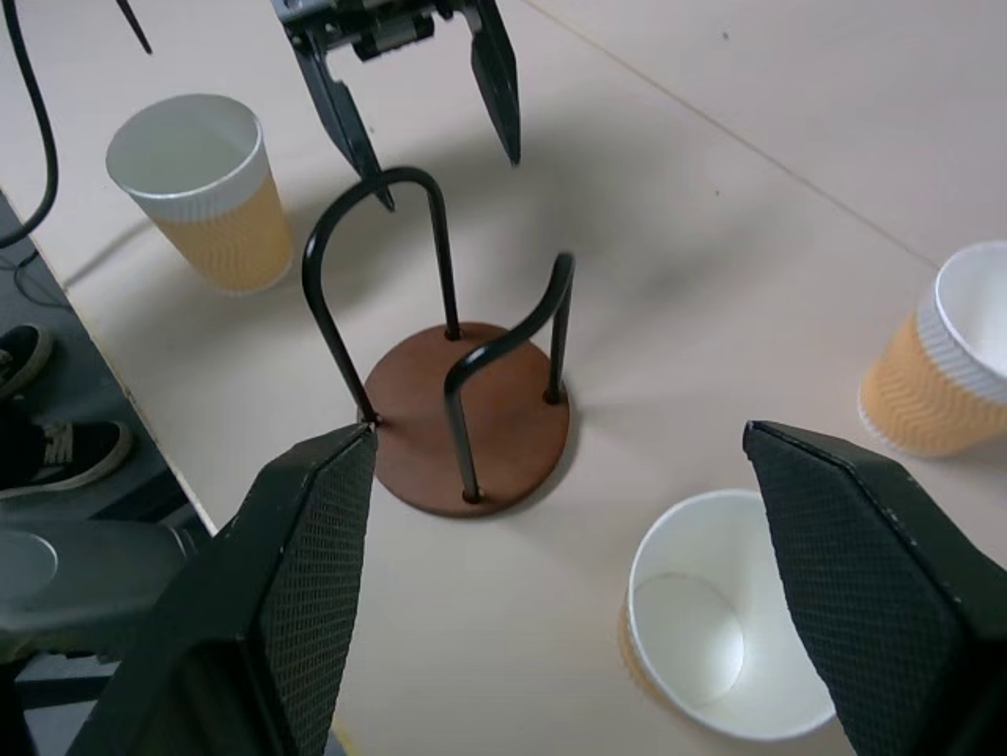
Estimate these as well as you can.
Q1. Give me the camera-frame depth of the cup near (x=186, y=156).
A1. 333 mm

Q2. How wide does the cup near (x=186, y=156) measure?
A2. 65 mm

